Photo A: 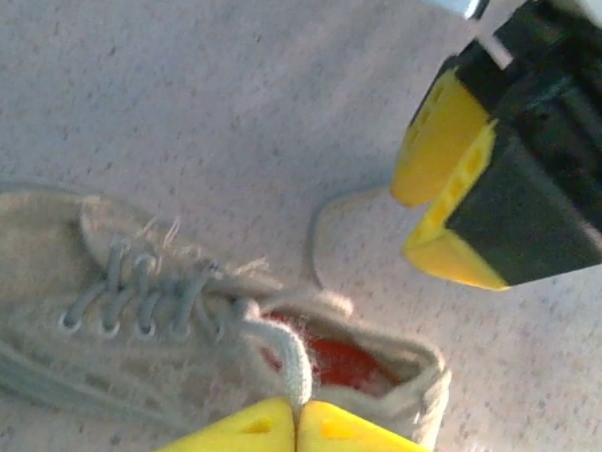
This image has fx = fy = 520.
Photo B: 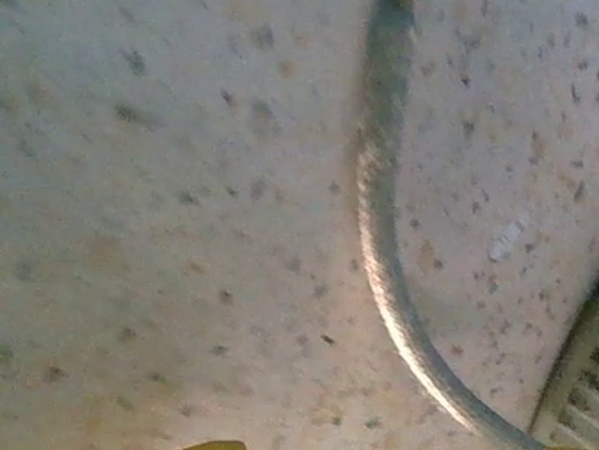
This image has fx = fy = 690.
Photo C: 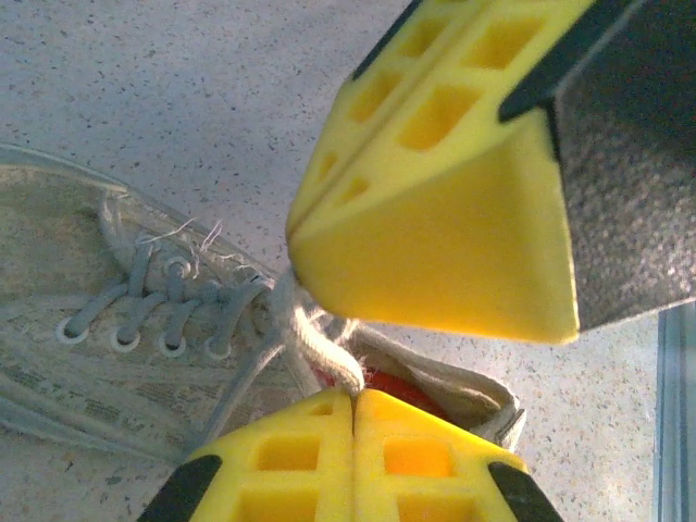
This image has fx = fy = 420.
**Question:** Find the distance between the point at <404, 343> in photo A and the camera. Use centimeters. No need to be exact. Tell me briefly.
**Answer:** 20 cm or so.

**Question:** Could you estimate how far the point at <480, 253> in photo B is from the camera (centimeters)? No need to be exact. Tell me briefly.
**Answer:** It's roughly 12 cm from the lens.

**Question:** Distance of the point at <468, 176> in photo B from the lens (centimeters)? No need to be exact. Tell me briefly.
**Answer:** It's roughly 11 cm from the lens.

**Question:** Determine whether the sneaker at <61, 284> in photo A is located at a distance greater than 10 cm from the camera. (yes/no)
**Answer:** Yes.

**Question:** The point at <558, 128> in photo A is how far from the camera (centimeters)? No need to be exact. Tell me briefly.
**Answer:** Around 16 cm.

